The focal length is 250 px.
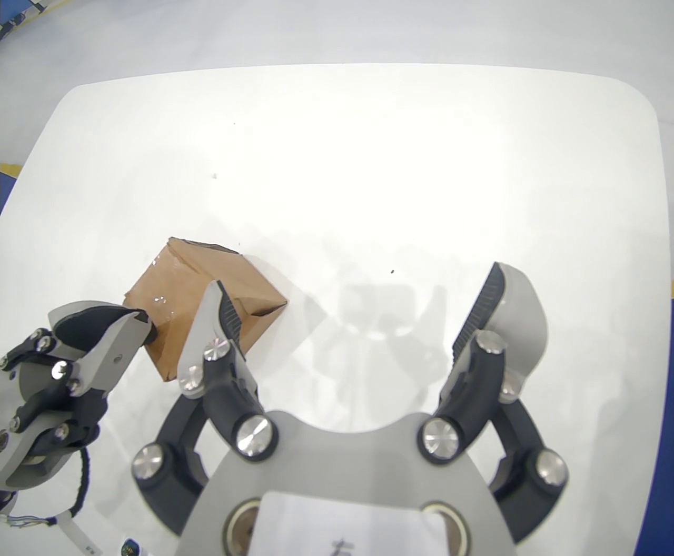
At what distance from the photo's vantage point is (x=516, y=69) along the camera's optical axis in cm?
26.4

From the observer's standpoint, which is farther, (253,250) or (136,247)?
(136,247)

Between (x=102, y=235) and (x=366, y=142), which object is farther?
(x=102, y=235)

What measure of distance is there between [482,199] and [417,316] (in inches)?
4.95

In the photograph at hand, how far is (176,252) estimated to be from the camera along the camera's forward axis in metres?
0.18

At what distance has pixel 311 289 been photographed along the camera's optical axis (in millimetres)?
250

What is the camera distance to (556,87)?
0.25m

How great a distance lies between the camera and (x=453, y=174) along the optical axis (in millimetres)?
250

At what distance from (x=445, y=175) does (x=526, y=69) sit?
15.9 centimetres

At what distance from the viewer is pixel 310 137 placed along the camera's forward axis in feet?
0.98

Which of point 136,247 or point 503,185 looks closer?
point 503,185

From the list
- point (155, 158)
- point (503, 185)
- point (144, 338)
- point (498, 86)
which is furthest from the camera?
point (155, 158)

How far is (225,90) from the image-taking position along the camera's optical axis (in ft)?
1.16

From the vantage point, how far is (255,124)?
1.057ft

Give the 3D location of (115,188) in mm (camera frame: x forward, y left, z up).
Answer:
(352, 347, 115)

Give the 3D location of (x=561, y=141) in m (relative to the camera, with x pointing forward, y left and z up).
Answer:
(0.236, -0.209, 0.120)

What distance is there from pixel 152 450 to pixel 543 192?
31.0 centimetres

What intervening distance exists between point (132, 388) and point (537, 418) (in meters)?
0.40

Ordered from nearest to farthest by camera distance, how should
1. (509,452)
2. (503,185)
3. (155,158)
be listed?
1. (509,452)
2. (503,185)
3. (155,158)

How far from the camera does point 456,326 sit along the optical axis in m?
0.21

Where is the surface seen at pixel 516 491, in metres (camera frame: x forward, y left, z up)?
(0.058, -0.042, -0.056)

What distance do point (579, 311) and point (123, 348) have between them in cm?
33.9

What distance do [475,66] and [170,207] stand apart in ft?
1.33
